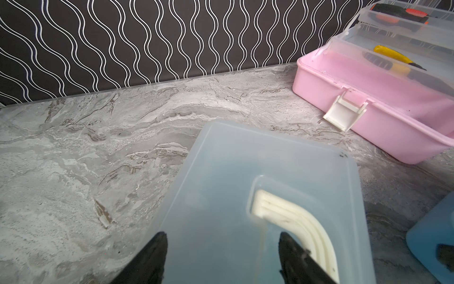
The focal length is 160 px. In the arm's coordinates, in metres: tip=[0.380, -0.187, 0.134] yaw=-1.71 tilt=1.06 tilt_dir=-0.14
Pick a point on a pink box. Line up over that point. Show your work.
Pink box: at (370, 102)
Where the gripper would land: (223, 236)
Error right in the image ~ 0.249 m
Error up in the image ~ 0.179 m
Image right, in the arm's axes = (cos(yaw), sin(yaw)) = (cos(-1.71), sin(-1.71)) = (-0.139, -0.990)
Image up, in the arm's axes = (-sin(yaw), cos(yaw)) = (0.990, -0.139)
Move = error right * image right + error up * image up = 0.249 * (-0.139, -0.990) + 0.179 * (0.990, -0.139) = (0.143, -0.271) m
New position = tip + move = (0.380, -0.187) + (0.143, -0.271) = (0.523, -0.458) m
Distance to move = sqrt(0.143**2 + (-0.271)**2) = 0.306 m
Lined up before the move (within 0.02 m)? 0.306 >= 0.02, so no
